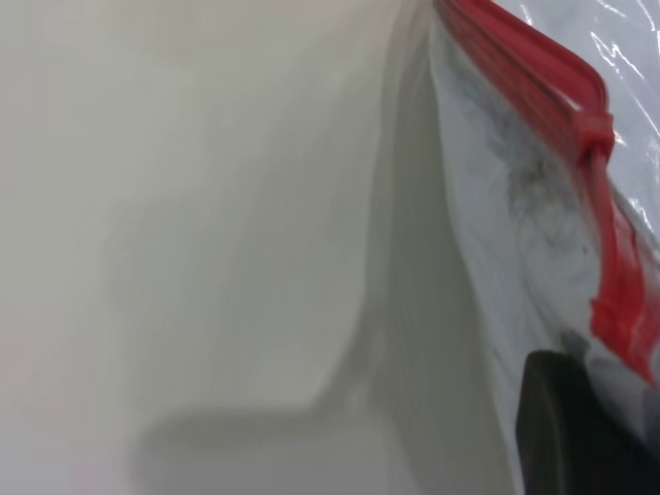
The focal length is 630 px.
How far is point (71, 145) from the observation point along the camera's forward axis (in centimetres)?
22.6

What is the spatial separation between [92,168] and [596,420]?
0.612 ft

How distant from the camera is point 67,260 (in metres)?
0.215

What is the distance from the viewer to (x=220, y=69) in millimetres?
239

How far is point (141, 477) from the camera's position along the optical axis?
0.198 m

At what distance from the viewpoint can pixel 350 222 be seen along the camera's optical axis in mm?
230

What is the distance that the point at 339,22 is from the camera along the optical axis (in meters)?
0.250

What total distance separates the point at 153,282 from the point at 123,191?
0.035m

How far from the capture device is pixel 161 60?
0.777 ft

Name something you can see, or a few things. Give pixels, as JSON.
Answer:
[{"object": "red strip", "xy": [620, 278]}]

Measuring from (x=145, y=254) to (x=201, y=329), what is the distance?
0.108ft

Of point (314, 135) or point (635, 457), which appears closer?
point (635, 457)

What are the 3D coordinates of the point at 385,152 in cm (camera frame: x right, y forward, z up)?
(1.8, 23.9, 3.9)

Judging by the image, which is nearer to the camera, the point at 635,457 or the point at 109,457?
the point at 635,457

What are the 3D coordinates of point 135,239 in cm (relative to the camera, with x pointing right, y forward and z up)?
(-7.0, 21.9, 0.5)

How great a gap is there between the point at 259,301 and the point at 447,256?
0.230ft

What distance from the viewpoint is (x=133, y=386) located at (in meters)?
0.205

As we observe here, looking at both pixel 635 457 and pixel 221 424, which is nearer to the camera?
pixel 635 457
